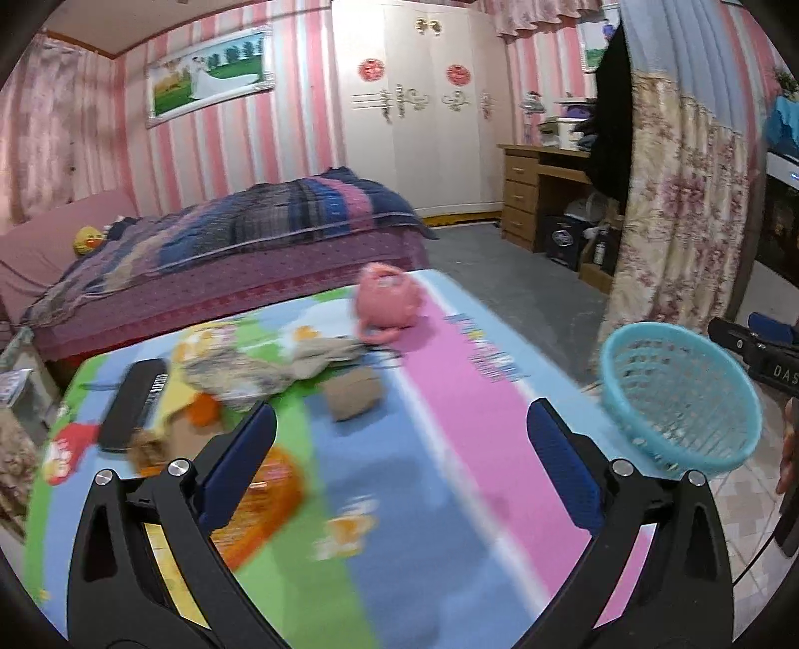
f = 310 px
From the camera's view, which side of the black phone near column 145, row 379 should I push, left or right, to slide it away from the pink plush toy?
A. left
B. right
-> B. right
Does moving the pink plush toy a short way to the right in the image take it farther from the black phone?
A. no
B. yes
-> B. yes
